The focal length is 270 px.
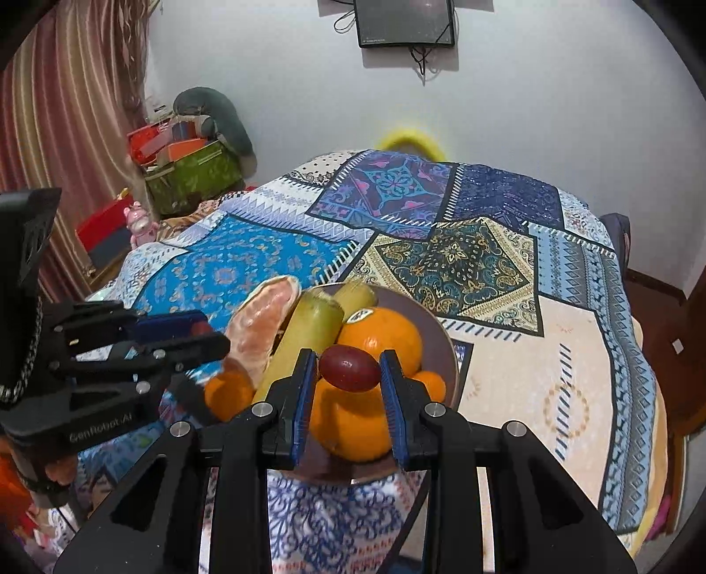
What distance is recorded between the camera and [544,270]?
0.954ft

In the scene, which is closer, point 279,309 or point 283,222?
point 279,309

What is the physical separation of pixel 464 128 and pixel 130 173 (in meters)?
1.797

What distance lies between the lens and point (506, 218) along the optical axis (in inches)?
13.47

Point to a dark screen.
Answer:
(404, 22)

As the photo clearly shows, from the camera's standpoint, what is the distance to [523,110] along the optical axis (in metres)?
0.766

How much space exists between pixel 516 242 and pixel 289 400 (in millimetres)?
366

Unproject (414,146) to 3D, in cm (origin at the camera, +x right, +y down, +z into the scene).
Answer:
(31.5, -65.7, 107.5)

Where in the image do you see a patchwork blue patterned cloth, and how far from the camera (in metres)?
[551,335], 0.218 metres

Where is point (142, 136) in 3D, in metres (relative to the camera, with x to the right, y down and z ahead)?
(-1.223, -0.939, 1.098)

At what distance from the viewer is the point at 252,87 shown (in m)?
1.100

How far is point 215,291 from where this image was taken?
30.6 centimetres

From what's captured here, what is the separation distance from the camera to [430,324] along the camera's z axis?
23.4cm

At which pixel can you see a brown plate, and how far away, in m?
(435, 329), 0.229 m

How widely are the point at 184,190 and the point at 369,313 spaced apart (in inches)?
55.61

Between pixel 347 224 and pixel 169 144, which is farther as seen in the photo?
pixel 169 144

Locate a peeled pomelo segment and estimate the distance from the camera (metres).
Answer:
(260, 322), 0.207 metres

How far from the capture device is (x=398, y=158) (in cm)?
50.2

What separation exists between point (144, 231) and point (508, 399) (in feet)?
3.423

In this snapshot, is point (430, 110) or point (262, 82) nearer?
point (430, 110)

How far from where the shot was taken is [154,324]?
5.67 inches
